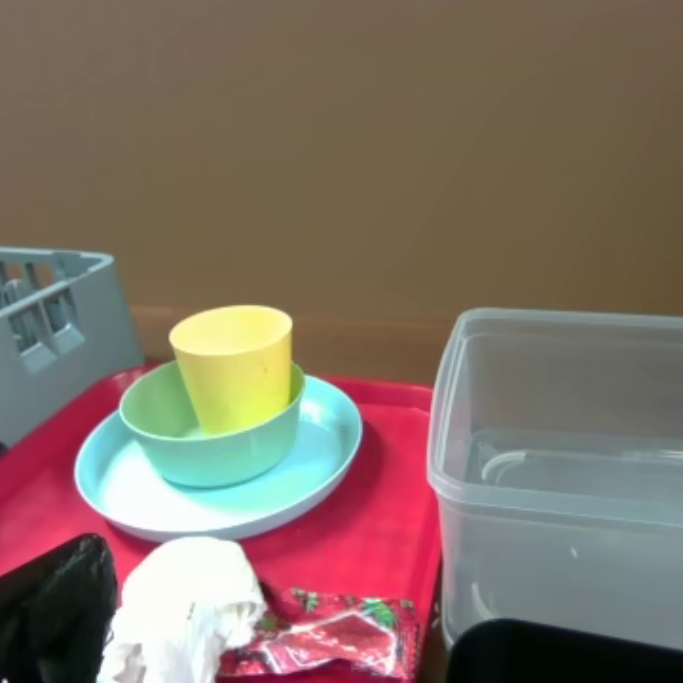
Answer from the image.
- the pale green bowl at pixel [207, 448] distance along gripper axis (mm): 225
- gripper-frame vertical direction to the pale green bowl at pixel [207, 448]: down
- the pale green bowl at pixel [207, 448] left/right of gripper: left
